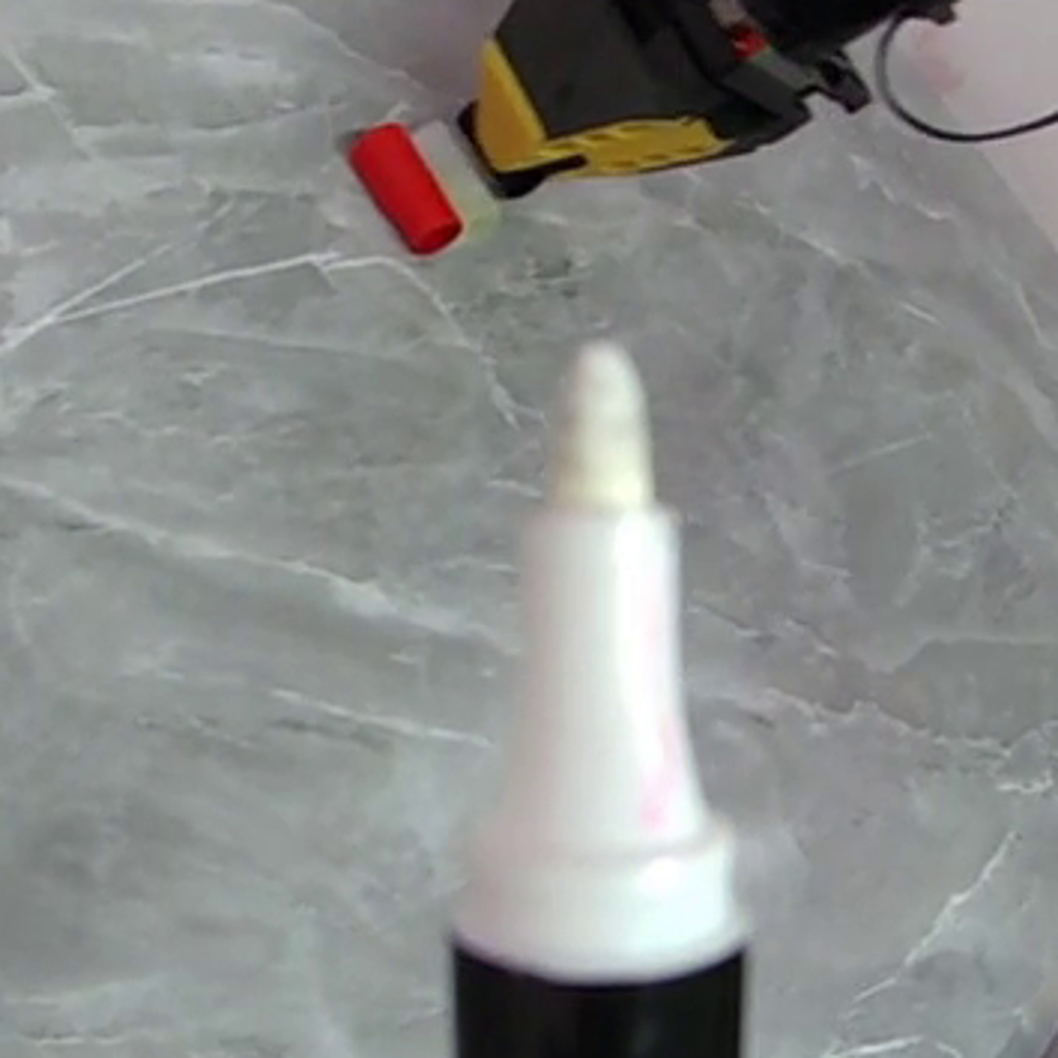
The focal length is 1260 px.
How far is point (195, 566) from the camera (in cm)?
26.7
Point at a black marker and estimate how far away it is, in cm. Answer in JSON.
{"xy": [602, 939], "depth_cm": 5.3}
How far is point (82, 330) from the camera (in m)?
0.27
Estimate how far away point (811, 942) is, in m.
0.32
